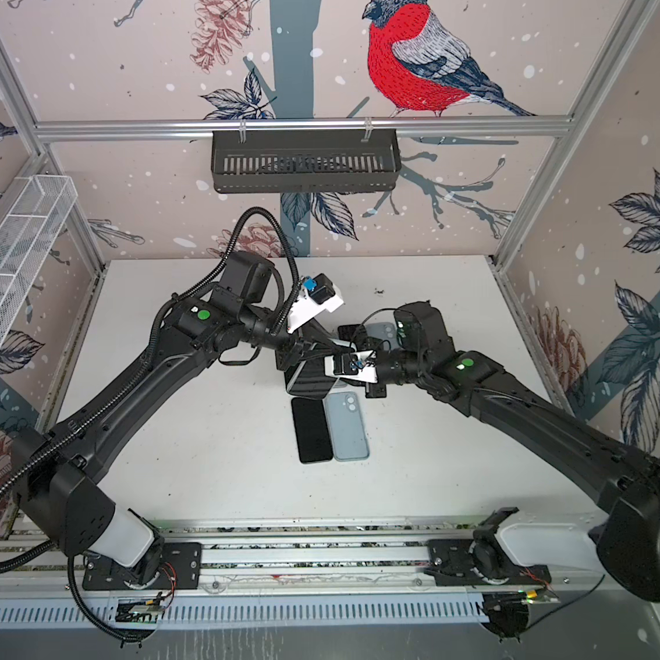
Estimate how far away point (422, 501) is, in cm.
83.6
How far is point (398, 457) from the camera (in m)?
0.88
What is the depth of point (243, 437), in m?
0.91
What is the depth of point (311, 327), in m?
0.64
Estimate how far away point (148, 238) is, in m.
1.24
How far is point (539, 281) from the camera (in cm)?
111.5
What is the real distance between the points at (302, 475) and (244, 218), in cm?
54.7
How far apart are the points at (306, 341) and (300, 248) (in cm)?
69.9
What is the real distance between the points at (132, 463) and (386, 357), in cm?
56.5
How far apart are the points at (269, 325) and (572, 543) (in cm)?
46.2
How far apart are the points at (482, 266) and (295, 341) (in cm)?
88.4
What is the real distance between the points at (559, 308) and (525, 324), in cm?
14.0
